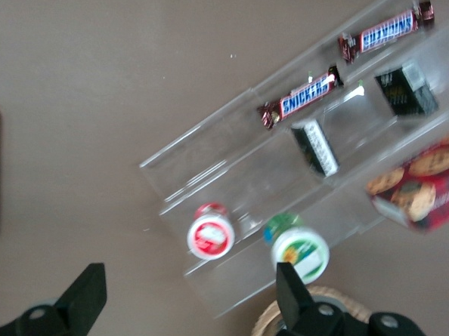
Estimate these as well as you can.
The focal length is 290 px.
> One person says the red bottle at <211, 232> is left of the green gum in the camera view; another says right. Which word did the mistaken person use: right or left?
Right.
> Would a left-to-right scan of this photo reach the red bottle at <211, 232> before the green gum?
Yes.
